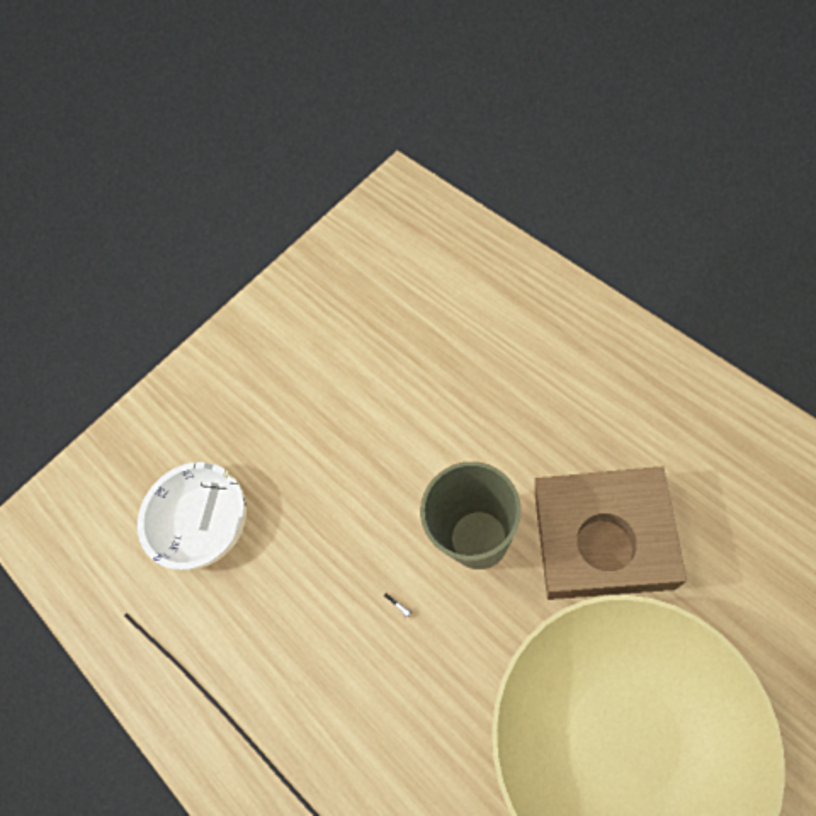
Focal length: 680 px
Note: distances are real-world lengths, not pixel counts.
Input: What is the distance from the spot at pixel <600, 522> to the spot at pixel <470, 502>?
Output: 9.8 cm.
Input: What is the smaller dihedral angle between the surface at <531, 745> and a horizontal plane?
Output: 42 degrees.
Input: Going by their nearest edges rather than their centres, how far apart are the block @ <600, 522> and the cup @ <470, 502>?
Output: 1.9 cm.
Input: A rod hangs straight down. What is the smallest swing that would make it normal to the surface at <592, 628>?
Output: 50 degrees.
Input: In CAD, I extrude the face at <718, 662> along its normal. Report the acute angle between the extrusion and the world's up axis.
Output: 57 degrees.
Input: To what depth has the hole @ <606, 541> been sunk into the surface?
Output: 2.3 cm.
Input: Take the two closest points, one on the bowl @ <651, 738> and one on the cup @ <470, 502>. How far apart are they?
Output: 5.1 cm.
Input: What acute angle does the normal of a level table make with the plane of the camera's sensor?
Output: 64 degrees.
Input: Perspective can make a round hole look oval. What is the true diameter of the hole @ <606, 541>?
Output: 4.1 cm.
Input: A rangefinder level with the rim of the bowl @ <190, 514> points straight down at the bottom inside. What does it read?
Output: 2.1 cm.
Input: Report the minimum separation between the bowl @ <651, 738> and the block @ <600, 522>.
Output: 0.9 cm.
